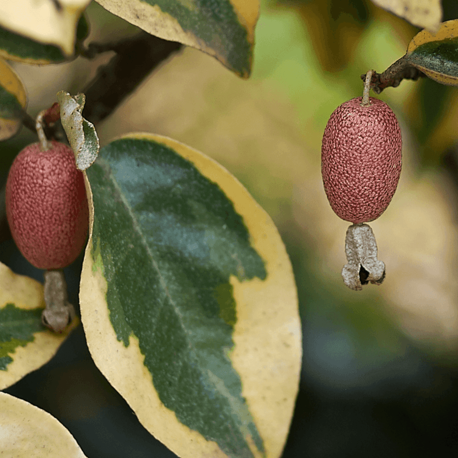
**Question:** How long is the red fruit at [47, 205], as best you can tell? Measure in centimeters. Format: JSON
**Answer:** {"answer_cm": 1.6}

**Question:** Say the depth of the green leaf at [191, 305]. Measure in centimeters. Format: JSON
**Answer:** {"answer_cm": 12.4}

**Question:** Tell me the distance from the viewpoint to the red fruit at [47, 205]. Measure in centimeters. Format: JSON
**Answer:** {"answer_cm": 11.9}

**Question:** I'm about to grab the red fruit at [47, 205]. How wide is it? Measure in centimeters. Format: JSON
**Answer:** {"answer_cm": 1.0}

